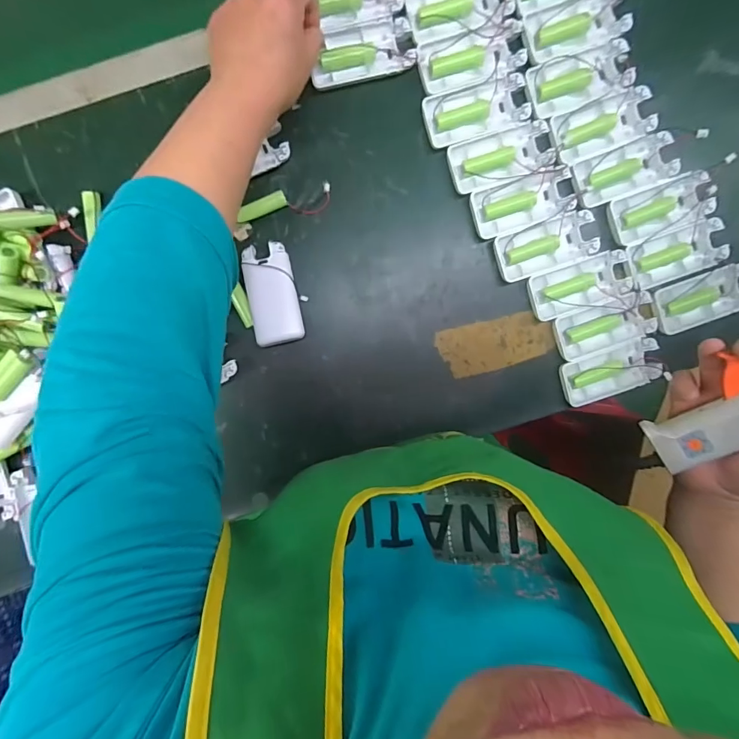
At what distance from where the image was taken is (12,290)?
379mm

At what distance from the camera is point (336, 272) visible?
0.415m

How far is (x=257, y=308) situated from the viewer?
1.297ft

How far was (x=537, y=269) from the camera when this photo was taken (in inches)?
16.23

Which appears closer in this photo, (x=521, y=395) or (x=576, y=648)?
(x=576, y=648)

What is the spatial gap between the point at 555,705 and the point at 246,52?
388 mm

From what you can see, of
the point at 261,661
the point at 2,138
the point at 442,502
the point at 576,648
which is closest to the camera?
the point at 261,661

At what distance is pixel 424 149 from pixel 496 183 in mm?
75

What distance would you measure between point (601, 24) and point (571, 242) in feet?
0.663

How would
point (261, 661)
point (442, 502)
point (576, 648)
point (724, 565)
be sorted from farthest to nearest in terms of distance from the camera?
point (724, 565) → point (442, 502) → point (576, 648) → point (261, 661)

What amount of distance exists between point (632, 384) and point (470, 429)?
165 mm

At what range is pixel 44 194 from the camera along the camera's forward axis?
0.400 metres

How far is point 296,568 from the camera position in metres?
0.229

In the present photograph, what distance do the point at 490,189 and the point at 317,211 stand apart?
16.4 cm

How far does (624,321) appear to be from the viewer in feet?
1.397

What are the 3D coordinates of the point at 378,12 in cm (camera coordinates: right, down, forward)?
(0.8, -31.8, 38.4)

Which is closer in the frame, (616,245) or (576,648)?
(576,648)

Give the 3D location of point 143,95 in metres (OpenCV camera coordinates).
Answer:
(-0.207, -0.251, 0.394)

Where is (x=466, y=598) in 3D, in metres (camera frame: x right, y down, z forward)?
(0.054, 0.128, 0.240)

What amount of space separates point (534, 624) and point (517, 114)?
0.414 metres

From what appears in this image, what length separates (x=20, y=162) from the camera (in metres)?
0.395

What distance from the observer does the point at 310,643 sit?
0.194m

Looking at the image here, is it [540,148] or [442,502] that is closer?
[442,502]
